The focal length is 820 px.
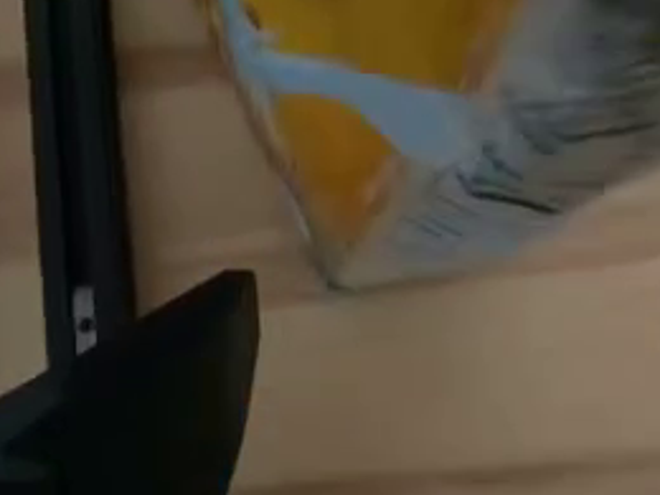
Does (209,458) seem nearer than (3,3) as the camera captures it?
Yes

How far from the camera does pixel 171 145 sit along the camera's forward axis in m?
0.243

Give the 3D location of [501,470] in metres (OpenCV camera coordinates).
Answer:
(0.048, 0.062, 0.231)

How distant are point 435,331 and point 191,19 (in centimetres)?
11.8

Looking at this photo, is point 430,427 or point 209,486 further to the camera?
point 430,427

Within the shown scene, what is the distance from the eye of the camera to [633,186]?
241 mm

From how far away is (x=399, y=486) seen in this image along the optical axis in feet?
0.756

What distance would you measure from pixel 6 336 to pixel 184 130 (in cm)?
7.5

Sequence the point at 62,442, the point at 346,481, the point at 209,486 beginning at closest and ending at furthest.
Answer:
the point at 62,442 → the point at 209,486 → the point at 346,481

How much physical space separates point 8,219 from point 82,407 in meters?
0.186

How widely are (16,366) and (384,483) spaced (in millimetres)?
106

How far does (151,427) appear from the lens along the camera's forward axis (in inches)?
2.99

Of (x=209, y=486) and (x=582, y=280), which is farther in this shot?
(x=582, y=280)

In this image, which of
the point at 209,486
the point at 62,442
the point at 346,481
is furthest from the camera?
the point at 346,481

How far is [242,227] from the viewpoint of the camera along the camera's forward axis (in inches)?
9.43

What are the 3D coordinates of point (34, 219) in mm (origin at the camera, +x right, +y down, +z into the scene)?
(-83, -9, 242)

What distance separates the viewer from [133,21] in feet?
0.813

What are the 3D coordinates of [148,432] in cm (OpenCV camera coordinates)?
(-1.6, 1.6, 7.5)

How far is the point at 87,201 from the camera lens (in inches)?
8.94

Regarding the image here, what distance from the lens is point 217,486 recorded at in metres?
0.095

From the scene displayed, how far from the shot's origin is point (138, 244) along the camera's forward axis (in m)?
0.238

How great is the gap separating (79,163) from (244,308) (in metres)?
0.143

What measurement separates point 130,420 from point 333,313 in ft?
0.543
